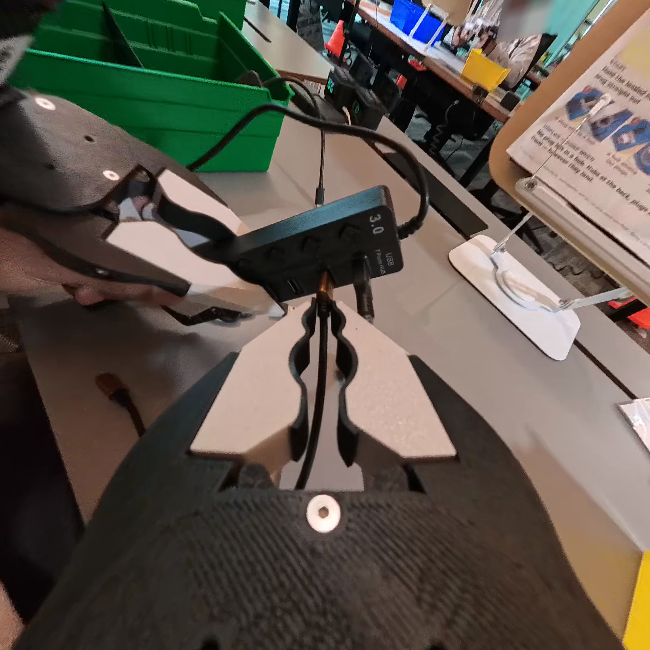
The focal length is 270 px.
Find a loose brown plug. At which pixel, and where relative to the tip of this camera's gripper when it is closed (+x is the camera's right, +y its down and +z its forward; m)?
[111, 385], offset (-0.152, 0.057, 0.041)

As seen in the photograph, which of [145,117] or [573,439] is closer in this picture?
[145,117]

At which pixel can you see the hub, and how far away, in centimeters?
[317,242], 15.2 centimeters

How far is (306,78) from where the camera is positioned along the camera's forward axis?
2.162 feet

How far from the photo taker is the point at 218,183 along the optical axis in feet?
1.143

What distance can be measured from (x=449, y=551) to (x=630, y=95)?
0.445 meters

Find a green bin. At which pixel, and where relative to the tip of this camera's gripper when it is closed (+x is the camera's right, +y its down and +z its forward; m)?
[140, 88], offset (-0.166, -0.198, 0.092)

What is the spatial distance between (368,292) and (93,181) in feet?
0.474

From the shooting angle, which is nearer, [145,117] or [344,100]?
[145,117]

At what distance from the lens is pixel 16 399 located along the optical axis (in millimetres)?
242

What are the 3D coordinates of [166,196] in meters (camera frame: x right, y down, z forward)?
(-0.091, -0.073, 0.156)

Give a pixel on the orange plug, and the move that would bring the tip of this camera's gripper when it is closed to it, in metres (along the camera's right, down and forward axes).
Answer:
(325, 283), offset (0.000, -0.010, 0.008)

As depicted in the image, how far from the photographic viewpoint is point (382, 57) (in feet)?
5.575

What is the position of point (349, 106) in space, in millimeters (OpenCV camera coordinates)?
(54, -484, 605)

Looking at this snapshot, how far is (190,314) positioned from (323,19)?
16.712 ft

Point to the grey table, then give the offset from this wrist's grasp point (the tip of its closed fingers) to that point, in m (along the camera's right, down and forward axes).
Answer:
[474, 387], offset (0.170, 0.085, 0.158)

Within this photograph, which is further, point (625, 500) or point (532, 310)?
point (532, 310)

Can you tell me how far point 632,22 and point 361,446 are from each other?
0.474 meters

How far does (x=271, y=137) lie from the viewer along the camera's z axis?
13.91 inches

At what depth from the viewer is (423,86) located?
1.590 m

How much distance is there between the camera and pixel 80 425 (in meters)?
0.177

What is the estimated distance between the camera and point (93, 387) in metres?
0.190
